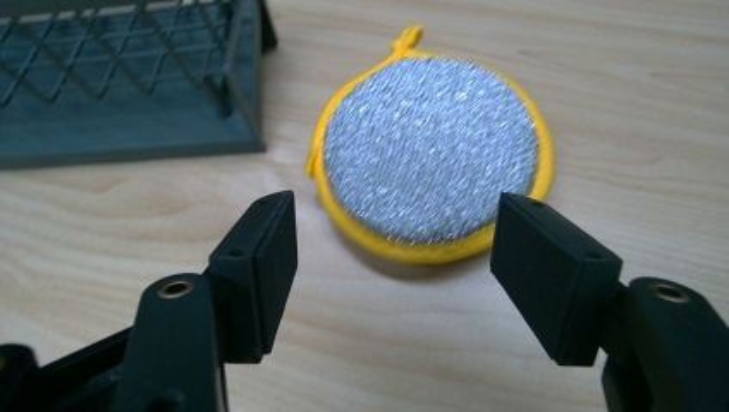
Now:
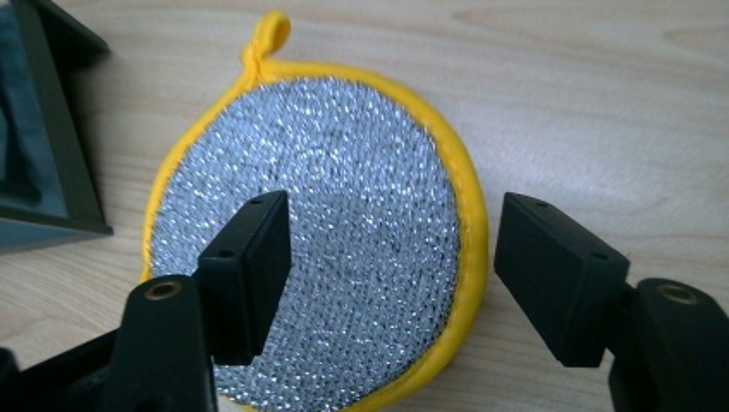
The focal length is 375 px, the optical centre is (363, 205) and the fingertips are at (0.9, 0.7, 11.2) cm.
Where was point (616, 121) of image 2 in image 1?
[623, 115]
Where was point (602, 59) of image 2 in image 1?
[613, 82]
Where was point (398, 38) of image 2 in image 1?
[482, 59]
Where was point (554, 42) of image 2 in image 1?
[583, 71]
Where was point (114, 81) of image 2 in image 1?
[280, 64]
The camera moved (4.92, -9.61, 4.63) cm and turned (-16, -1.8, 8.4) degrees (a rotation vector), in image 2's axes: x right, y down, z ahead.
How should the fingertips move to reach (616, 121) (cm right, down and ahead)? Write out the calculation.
Match in image 1: (623, 115)
Lens distortion: small
Corrected for the turn = (623, 115) rotated by (16, 1.8, -8.4) degrees = (651, -57)
Disparity in y = -57 - 121 = -178 px
Pixels from centre = -57 - 205 = -262 px
Depth = (focal length × move down - pixels from centre × move ahead) / disparity = (375 × (-9.61) - (-262) × 4.63) / (-178) = (-3603.75 - (-1213.06)) / (-178) = -2390.69 / (-178) = 13.4 cm
Right of the camera = (x - centre x) × depth / focal length = (616 - 363) × 13.4 / 375 = 9.0 cm
Down from the camera = (y - centre y) × depth / focal length = (121 - 205) × 13.4 / 375 = -3.0 cm
From the fingertips = (right, down, depth) - fingertips = (9.0, -3.0, 13.4) - (0.9, 0.7, 11.2) = (8.1, -3.7, 2.2) cm
Would closing now pinch that exact spot? no
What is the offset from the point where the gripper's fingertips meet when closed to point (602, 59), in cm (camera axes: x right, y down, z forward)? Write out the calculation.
Match in image 1: (613, 82)
Lens distortion: small
Corrected for the turn = (613, 82) rotated by (16, 1.8, -8.4) degrees = (641, -100)
Disparity in y = -100 - 59 = -159 px
Pixels from centre = -100 - 205 = -305 px
Depth = (focal length × move down - pixels from centre × move ahead) / disparity = (375 × (-9.61) - (-305) × 4.63) / (-159) = (-3603.75 - (-1412.15)) / (-159) = -2191.6 / (-159) = 13.8 cm
Right of the camera ≈ 8.9 cm
Down from the camera ≈ -5.5 cm
From the fingertips = (right, down, depth) - fingertips = (8.9, -5.5, 13.8) - (0.9, 0.7, 11.2) = (8.0, -6.2, 2.6) cm
Would closing now pinch that exact spot? no
